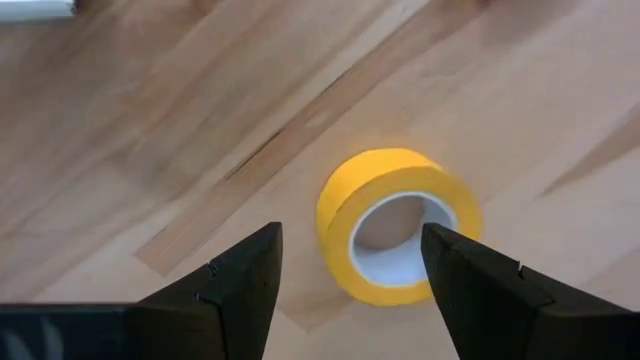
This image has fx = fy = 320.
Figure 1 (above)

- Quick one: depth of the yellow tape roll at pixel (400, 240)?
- ~15.1 cm
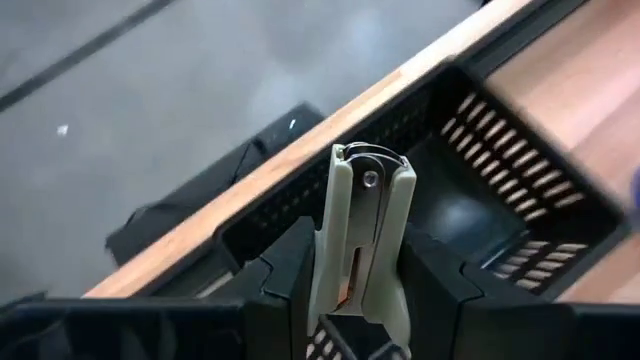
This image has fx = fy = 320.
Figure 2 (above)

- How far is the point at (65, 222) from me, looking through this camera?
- ~112.7 cm
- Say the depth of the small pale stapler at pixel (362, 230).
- ~8.6 cm
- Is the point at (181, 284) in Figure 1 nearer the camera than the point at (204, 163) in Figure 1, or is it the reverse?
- the point at (181, 284) in Figure 1
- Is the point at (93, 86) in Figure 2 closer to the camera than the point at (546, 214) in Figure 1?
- nope
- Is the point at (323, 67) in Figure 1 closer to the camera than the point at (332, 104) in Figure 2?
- yep
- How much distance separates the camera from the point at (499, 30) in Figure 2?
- ~19.9 cm
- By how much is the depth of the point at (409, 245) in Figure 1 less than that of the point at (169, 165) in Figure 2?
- 99.6 cm
